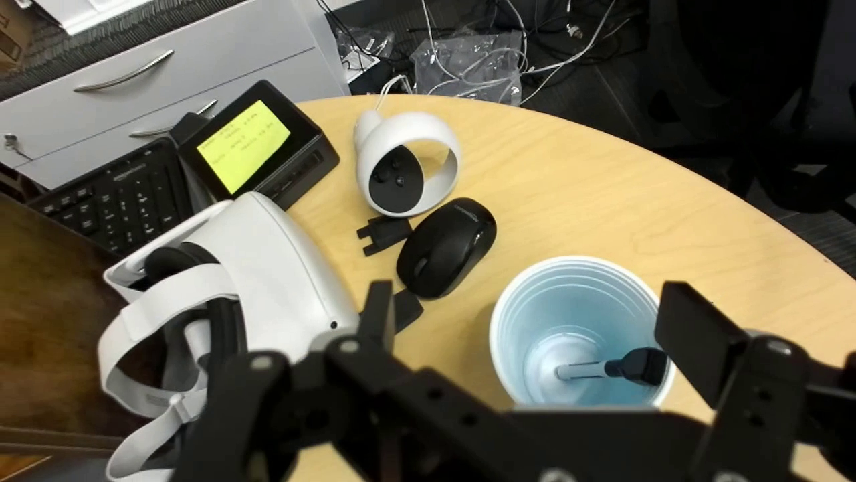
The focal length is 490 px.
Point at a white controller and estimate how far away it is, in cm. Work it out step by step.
Location: (407, 160)
Endpoints: (357, 163), (461, 163)
Size in pixels = 461 - 357 = 104 px
True size: about 9.0 cm
Distance = focal length * true size / size in pixels = 490 * 9.0 / 104 = 42.4 cm
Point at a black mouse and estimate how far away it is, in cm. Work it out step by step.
Location: (446, 248)
Endpoints: (407, 289), (482, 205)
Size in pixels = sqrt((482 - 407)^2 + (289 - 205)^2) = 113 px
True size: about 9.3 cm
Distance = focal length * true size / size in pixels = 490 * 9.3 / 113 = 40.3 cm
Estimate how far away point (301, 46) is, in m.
1.082
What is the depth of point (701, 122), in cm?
71.9
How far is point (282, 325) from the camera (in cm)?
33.4
